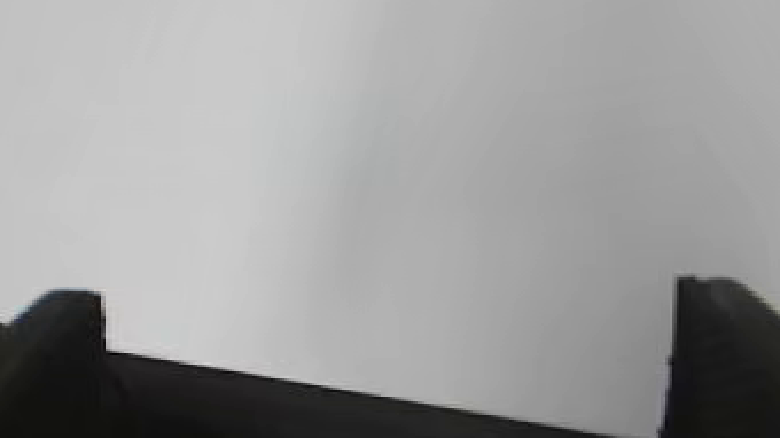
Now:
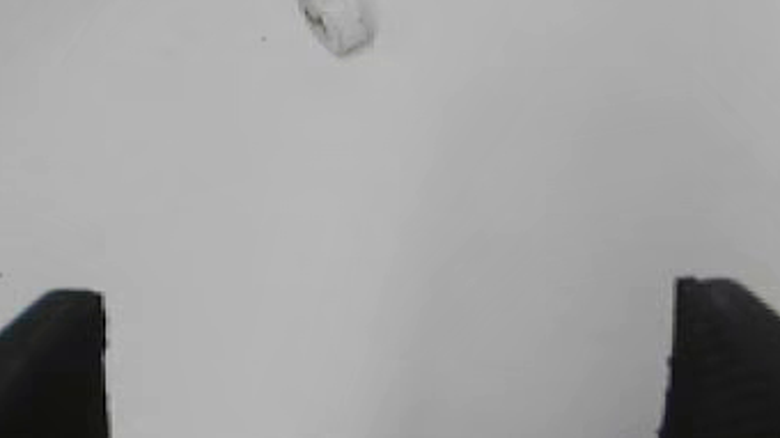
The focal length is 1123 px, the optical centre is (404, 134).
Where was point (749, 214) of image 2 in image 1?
[774, 42]
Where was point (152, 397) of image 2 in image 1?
[107, 242]
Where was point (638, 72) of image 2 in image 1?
out of view
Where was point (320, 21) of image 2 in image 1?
out of view
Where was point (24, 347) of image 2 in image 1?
on the gripper
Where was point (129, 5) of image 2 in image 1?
out of view
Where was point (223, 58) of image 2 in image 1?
out of view
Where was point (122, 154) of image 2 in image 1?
out of view
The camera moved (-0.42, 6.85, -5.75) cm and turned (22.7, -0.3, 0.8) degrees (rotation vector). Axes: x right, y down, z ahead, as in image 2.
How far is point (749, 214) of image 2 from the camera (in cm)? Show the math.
Match in image 1: (774, 42)
Lens distortion: small
Without the rotation = (774, 42) rotated by (-22.7, 0.3, -0.8) degrees = (800, 494)
Shift in y = 494 - 214 = 280 px
Pixels from centre = 494 - 134 = 360 px
Depth = (focal length * move down - pixels from centre * move ahead) / shift = (1123 * 6.85 - 360 * (-5.75)) / 280 = (7692.55 - (-2070)) / 280 = 9762.55 / 280 = 34.9 cm
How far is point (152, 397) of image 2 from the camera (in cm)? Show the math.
Match in image 1: (107, 242)
Lens distortion: small
Without the rotation = (107, 242) rotated by (-22.7, 0.3, -0.8) degrees = (80, 740)
Shift in y = 740 - 397 = 343 px
Pixels from centre = 740 - 134 = 606 px
Depth = (focal length * move down - pixels from centre * move ahead) / shift = (1123 * 6.85 - 606 * (-5.75)) / 343 = (7692.55 - (-3484.5)) / 343 = 11177.05 / 343 = 32.6 cm
